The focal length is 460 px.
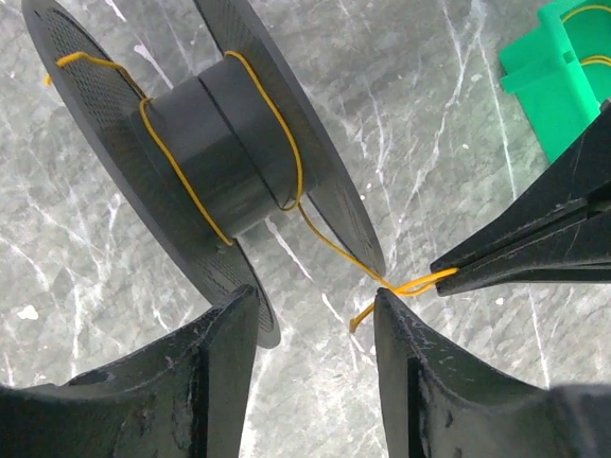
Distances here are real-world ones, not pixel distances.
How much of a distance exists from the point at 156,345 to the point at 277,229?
25.7cm

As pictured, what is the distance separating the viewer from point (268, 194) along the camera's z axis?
0.227 metres

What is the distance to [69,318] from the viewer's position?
1.131ft

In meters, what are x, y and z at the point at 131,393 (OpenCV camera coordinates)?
(-0.025, 0.023, 0.066)

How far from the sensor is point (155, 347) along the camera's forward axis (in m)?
0.095

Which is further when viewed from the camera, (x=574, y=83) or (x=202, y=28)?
(x=202, y=28)

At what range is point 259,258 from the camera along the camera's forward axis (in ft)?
1.159

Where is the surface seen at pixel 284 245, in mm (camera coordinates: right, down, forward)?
(-15, 13, 354)

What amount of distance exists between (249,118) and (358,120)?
164mm

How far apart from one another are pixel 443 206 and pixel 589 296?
0.154 metres

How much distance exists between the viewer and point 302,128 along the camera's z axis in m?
0.181

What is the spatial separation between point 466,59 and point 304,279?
0.214m

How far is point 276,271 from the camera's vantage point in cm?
35.5

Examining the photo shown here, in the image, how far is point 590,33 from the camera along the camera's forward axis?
0.354 meters

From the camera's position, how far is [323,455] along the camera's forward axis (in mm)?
367

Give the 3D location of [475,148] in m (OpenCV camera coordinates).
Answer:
(0.137, -0.064, 0.361)

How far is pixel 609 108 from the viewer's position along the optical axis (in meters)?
0.119

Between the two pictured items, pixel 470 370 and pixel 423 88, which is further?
pixel 423 88

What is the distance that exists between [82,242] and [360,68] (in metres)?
0.243

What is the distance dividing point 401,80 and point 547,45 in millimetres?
104

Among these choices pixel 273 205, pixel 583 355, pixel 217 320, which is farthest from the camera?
pixel 583 355

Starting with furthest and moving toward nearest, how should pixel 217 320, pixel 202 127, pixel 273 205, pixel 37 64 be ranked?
pixel 37 64
pixel 273 205
pixel 202 127
pixel 217 320

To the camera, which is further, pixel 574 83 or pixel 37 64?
pixel 37 64
